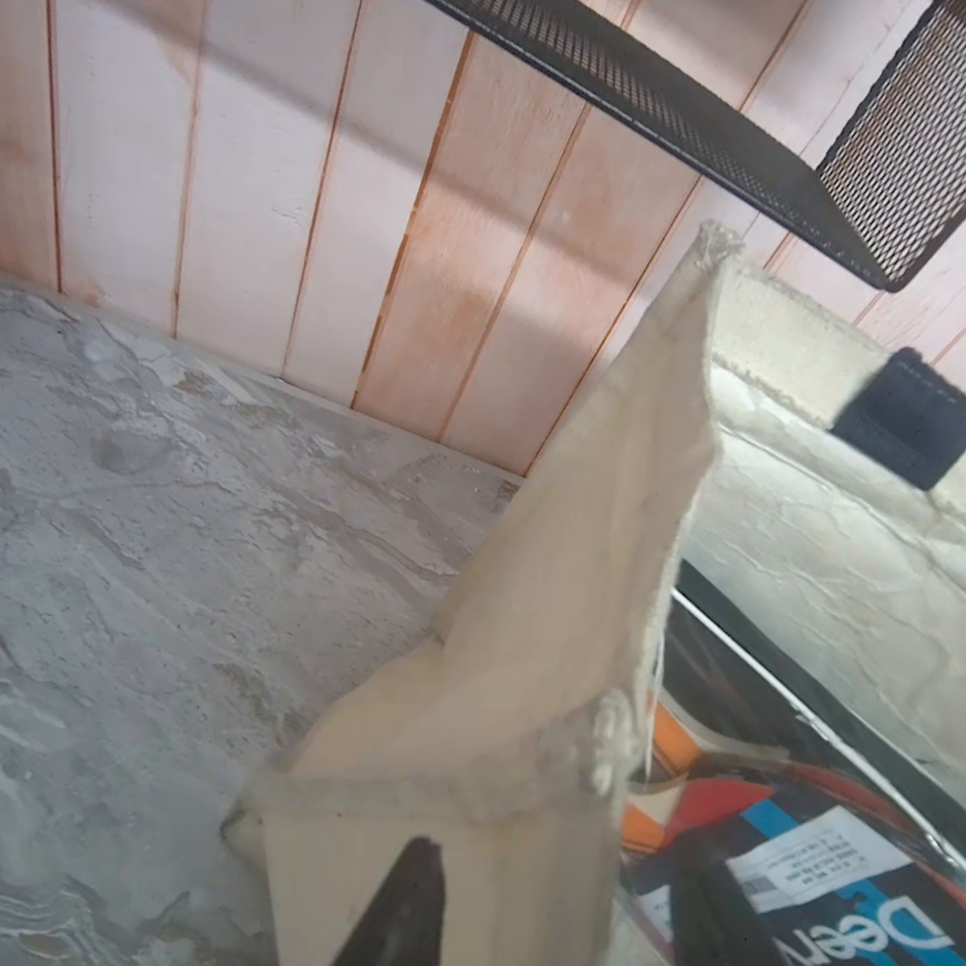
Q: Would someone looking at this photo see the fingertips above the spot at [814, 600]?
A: no
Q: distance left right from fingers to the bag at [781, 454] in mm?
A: right by 59 millimeters
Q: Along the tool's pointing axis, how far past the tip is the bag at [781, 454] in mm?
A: roughly 96 millimeters
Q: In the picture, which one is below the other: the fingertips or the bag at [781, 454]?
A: the fingertips
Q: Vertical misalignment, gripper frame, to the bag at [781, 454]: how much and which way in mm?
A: up by 18 millimeters
